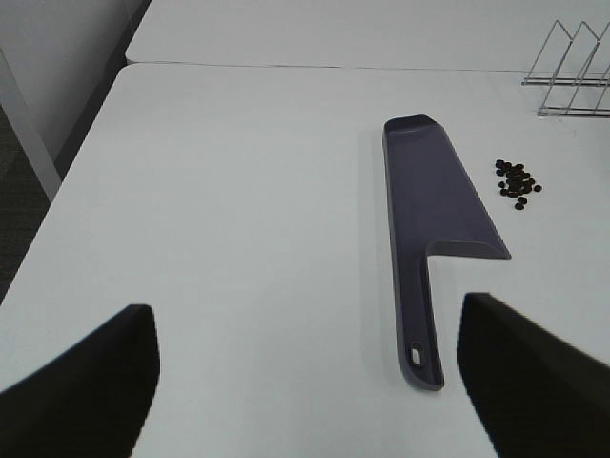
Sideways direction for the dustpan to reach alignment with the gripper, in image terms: left.
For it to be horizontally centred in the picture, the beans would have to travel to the left.
